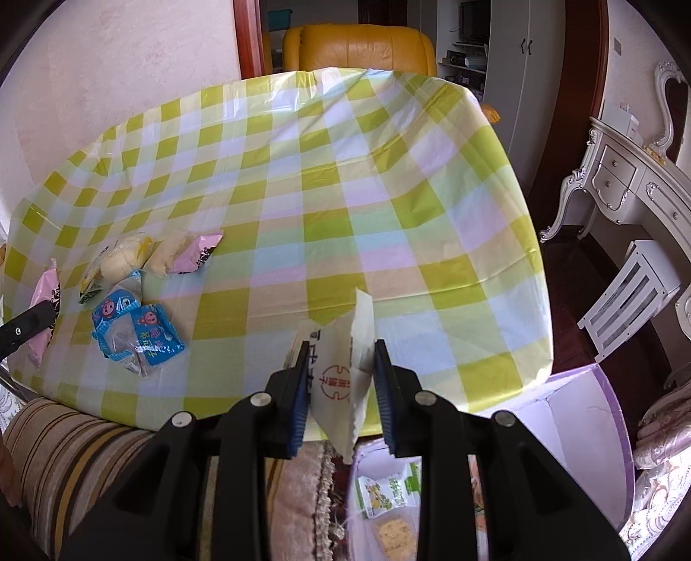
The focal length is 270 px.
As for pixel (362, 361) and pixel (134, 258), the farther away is pixel (134, 258).
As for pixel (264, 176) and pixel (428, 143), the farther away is pixel (264, 176).
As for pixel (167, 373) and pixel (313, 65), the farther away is pixel (313, 65).
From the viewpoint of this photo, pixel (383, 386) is 3.5 inches away.
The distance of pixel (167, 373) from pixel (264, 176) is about 12.9 inches.
